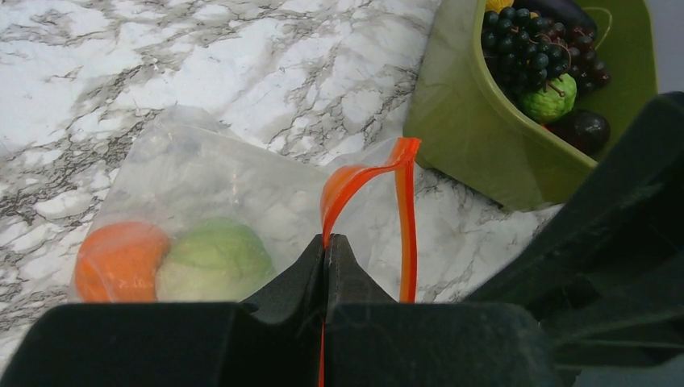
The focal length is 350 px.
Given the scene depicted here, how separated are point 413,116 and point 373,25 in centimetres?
17.6

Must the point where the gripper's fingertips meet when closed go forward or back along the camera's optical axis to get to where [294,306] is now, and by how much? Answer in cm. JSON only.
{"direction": "back", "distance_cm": 7.6}

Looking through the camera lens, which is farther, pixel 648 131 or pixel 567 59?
pixel 567 59

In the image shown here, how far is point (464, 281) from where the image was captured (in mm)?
441

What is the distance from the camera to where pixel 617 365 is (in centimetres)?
15.0

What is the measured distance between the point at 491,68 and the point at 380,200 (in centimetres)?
22.1

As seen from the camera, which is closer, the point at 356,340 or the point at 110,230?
the point at 356,340

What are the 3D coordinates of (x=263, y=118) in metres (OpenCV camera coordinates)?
(-0.094, -0.090, 0.399)

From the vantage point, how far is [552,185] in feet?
1.282

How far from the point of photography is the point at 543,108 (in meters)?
0.458

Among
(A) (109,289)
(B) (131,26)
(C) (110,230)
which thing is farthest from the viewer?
(B) (131,26)

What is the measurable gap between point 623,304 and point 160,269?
271mm

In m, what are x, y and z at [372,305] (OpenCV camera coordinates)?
(0.003, 0.011, 0.034)

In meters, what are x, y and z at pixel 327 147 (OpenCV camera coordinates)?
(-0.022, -0.061, 0.420)

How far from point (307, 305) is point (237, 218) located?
0.979ft

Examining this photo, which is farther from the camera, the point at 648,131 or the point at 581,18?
the point at 581,18

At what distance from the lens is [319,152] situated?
415mm

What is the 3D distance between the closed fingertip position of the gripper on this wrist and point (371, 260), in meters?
0.260

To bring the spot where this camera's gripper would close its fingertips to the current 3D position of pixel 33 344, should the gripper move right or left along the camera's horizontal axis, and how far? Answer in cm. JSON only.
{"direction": "left", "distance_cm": 2.1}

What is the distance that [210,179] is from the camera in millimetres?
356

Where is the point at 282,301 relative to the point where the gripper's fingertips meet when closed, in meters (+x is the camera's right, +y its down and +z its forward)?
(-0.007, 0.005, -0.070)

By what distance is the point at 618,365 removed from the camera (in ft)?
0.492

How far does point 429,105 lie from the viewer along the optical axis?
39.8 centimetres

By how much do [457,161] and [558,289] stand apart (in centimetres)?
26.3

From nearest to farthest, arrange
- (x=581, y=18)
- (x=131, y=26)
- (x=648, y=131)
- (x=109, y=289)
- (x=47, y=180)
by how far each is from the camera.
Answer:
(x=648, y=131)
(x=109, y=289)
(x=47, y=180)
(x=131, y=26)
(x=581, y=18)

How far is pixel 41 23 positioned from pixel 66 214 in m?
0.195

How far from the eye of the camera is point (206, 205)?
0.348 meters
